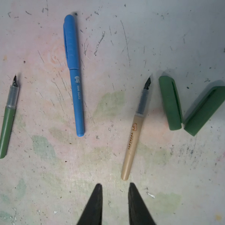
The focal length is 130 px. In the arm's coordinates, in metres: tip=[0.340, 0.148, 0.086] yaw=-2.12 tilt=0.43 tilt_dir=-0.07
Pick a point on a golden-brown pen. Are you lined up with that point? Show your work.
Golden-brown pen: at (135, 132)
Where the gripper would land: (124, 153)
Error right in the image ≈ 0.014 m
Error up in the image ≈ 0.029 m
Image right, in the arm's axes = (cos(yaw), sin(yaw)) = (cos(-2.12), sin(-2.12)) = (-0.522, -0.853)
Image up, in the arm's axes = (-sin(yaw), cos(yaw)) = (0.853, -0.522)
Move = error right × image right + error up × image up = 0.014 × (-0.522, -0.853) + 0.029 × (0.853, -0.522) = (0.017, -0.027) m
New position = tip + move = (0.340, 0.148) + (0.017, -0.027) = (0.357, 0.121) m
Distance to move = √(0.017² + (-0.027)²) = 0.032 m
Lined up (within 0.02 m)? 0.032 ≥ 0.02, so no
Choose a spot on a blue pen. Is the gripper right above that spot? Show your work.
Blue pen: at (74, 77)
Where the gripper would land: (124, 153)
Error right in the image ≈ -0.062 m
Error up in the image ≈ 0.090 m
Image right, in the arm's axes = (cos(yaw), sin(yaw)) = (cos(-2.12), sin(-2.12)) = (-0.522, -0.853)
Image up, in the arm's axes = (-sin(yaw), cos(yaw)) = (0.853, -0.522)
Move = error right × image right + error up × image up = -0.062 × (-0.522, -0.853) + 0.090 × (0.853, -0.522) = (0.109, 0.006) m
New position = tip + move = (0.340, 0.148) + (0.109, 0.006) = (0.449, 0.154) m
Distance to move = √(0.109² + 0.006²) = 0.109 m
Lined up (within 0.02 m)? 0.109 ≥ 0.02, so no
